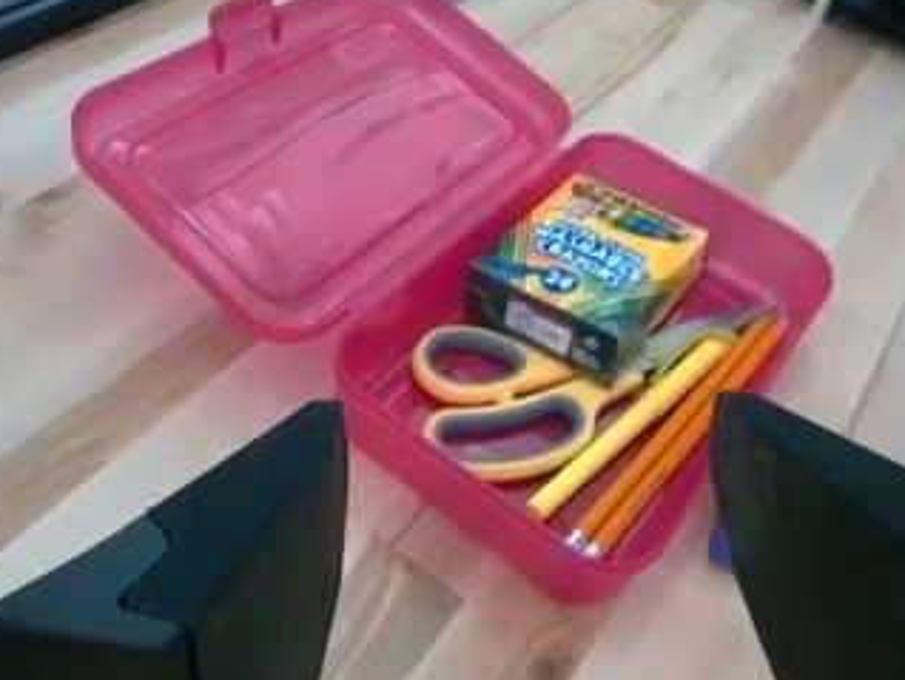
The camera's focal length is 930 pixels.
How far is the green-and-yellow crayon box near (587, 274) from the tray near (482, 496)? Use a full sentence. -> Between the green-and-yellow crayon box near (587, 274) and the tray near (482, 496), the distance is 113 millimetres.
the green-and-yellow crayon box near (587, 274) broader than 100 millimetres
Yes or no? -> no
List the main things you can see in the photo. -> There is an open pencil case, a crayon box, scissors, pencils, a yellow marker-like stick and two gripper fingers.
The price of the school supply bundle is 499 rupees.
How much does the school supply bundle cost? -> The school supply bundle costs 499 rupees.
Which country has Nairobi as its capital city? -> Nairobi is the capital of Kenya.
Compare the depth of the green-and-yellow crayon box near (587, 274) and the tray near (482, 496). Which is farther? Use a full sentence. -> Comparing the tray near (482, 496) and the green-and-yellow crayon box near (587, 274), the more distant object is the green-and-yellow crayon box.
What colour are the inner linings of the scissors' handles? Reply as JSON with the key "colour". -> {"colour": "grey"}
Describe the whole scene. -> An open pencil case made of pink plastic sits on a light wood-patterned surface, with its lid tilted back. Inside it are a box of crayons, a pair of scissors, a yellow marker-like stick and a couple of orange pencils. Two dark gripper fingers reach in from the bottom corners of the view.
